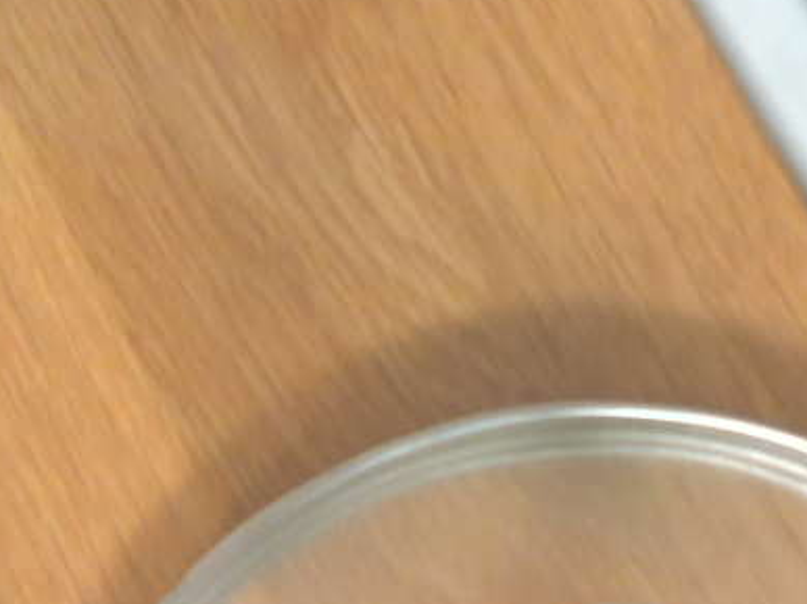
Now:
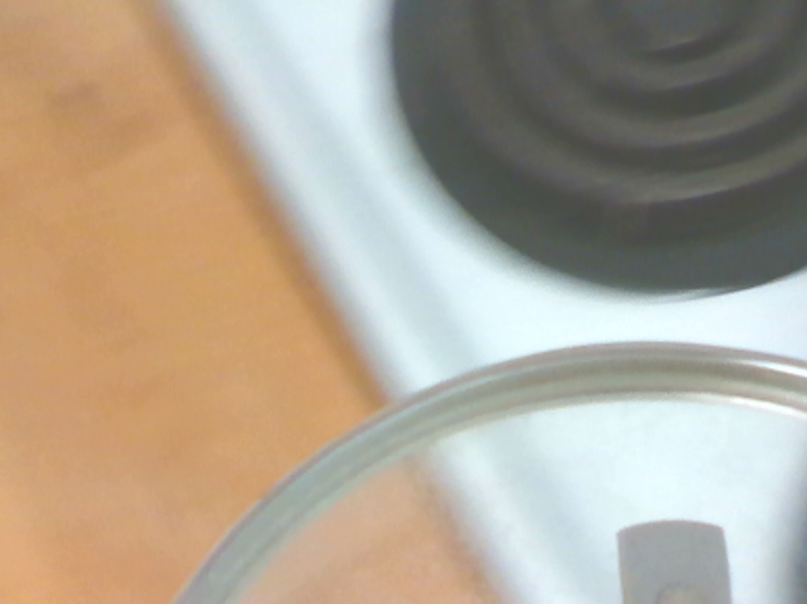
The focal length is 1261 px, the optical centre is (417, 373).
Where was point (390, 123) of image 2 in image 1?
out of view
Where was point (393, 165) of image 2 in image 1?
out of view
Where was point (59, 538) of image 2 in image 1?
[51, 177]
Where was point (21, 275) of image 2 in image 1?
out of view
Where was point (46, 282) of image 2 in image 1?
out of view
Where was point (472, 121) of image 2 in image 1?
out of view
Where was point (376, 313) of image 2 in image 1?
out of view
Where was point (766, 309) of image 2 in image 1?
out of view
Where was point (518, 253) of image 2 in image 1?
out of view
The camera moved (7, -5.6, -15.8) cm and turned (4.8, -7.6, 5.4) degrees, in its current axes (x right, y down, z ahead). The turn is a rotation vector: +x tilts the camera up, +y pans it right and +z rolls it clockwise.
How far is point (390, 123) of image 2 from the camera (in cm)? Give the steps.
Same point in image 1: out of view, so can't triangulate
Depth ≈ 39.2 cm
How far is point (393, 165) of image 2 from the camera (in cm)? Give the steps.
Same point in image 1: out of view, so can't triangulate
Depth ≈ 38.8 cm
